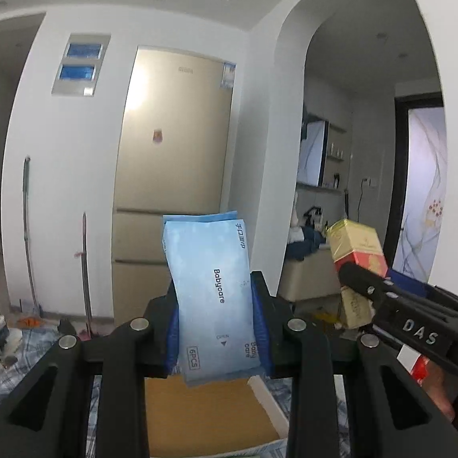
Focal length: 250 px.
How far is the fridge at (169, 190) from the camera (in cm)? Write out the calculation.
Actual span ≈ 51.2 cm
Opposite edges: (114, 184), (220, 197)
Span in pixels = √((220 - 114)² + (197 - 184)²) = 107 px
Depth = focal length · actual span / span in pixels = 250 · 51.2 / 107 = 119.6 cm
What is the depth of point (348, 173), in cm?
211.0
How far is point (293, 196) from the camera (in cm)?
143.9
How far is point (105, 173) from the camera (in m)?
1.45
